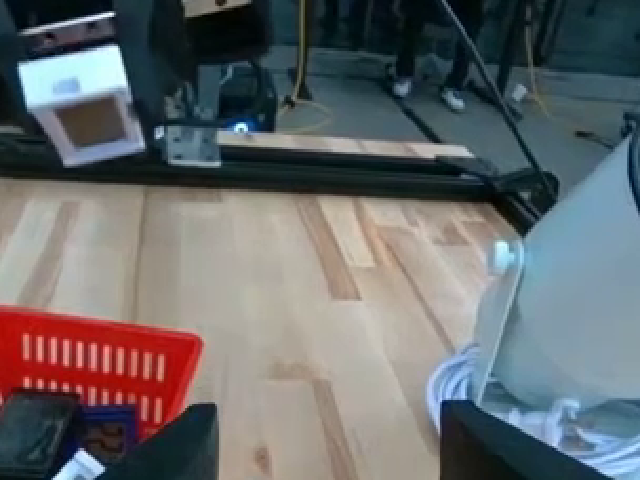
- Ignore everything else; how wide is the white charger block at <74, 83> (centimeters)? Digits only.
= 3.4
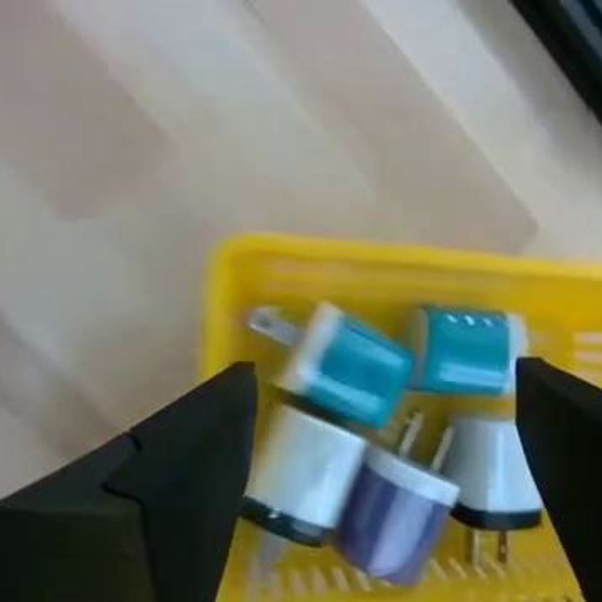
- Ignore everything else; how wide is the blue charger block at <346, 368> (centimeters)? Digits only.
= 3.5
